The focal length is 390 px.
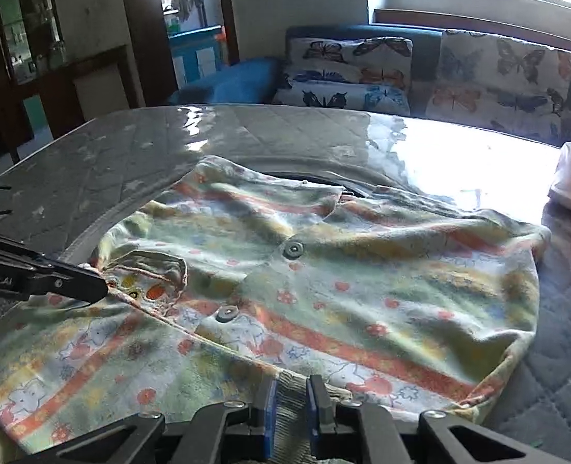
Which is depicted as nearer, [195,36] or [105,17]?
[105,17]

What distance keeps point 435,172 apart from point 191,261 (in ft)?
0.83

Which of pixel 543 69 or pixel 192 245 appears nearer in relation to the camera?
pixel 192 245

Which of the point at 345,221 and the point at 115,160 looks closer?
the point at 345,221

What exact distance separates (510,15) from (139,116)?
7.437 ft

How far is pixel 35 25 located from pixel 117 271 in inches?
156.61

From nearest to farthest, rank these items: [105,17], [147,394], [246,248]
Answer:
[147,394]
[246,248]
[105,17]

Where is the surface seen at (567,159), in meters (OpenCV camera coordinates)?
(0.268, -0.082, 0.295)

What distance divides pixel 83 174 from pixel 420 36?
64.93 inches

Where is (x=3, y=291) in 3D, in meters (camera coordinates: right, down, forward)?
(-0.152, 0.025, 0.166)

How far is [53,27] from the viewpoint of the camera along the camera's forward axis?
2761 millimetres

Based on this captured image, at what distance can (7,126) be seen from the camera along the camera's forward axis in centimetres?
342.7

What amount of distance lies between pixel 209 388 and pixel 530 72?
1.78 m

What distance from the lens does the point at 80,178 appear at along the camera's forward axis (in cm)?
46.6

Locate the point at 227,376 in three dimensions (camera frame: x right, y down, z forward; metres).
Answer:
(-0.029, 0.069, 0.175)

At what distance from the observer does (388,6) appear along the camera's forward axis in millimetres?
2096

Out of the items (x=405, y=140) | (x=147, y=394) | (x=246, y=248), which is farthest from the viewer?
(x=405, y=140)

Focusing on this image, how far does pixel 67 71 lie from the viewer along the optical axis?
234.4cm

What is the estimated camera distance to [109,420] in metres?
0.15

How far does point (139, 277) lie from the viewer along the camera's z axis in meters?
0.27

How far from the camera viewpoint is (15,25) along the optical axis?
3376 millimetres

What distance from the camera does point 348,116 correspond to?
530 mm

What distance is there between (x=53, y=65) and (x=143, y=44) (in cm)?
78.9
